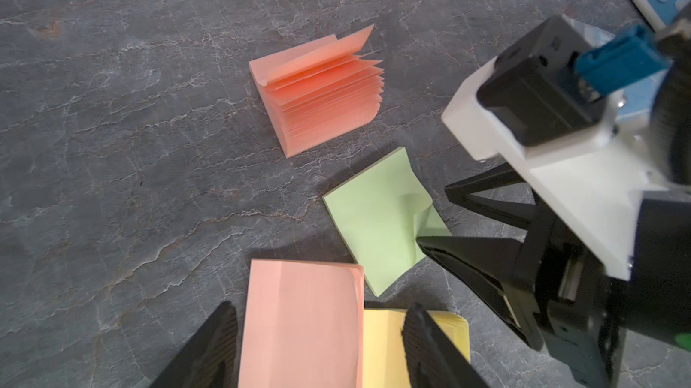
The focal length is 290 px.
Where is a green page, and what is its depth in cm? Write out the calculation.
Location: (382, 209)
Edge pixels: (362, 172), (413, 265)
Span in the image = √((413 - 362)² + (265 - 172)²) = 106 px
Actual span ≈ 7.8 cm
Depth = focal length × actual span / span in the image = 290 × 7.8 / 106 = 21.3 cm
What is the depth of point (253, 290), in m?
0.184
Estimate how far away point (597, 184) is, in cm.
11.4
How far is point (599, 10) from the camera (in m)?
0.329
